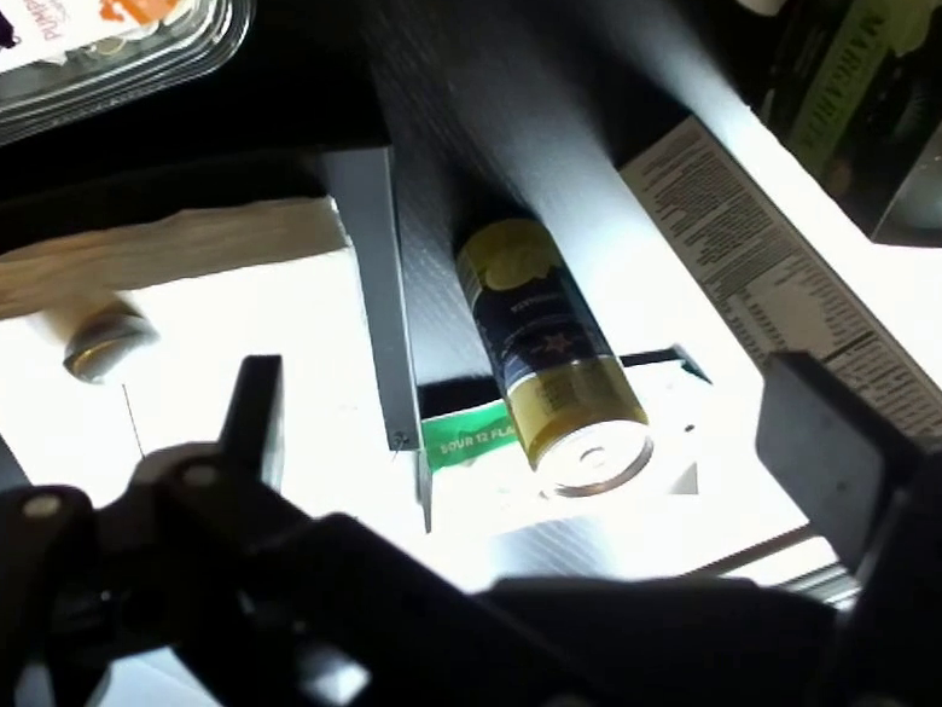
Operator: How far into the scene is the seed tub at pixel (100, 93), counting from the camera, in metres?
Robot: Approx. 0.318 m.
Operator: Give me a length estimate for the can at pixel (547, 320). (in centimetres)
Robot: Approx. 14.6 cm.
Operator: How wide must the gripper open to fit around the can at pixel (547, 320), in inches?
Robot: Approx. 2.1 in.
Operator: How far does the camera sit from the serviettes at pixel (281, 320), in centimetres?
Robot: Approx. 37.1 cm.
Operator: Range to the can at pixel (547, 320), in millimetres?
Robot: Approx. 411 mm.
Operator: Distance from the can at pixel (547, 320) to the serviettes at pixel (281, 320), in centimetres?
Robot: Approx. 12.6 cm.
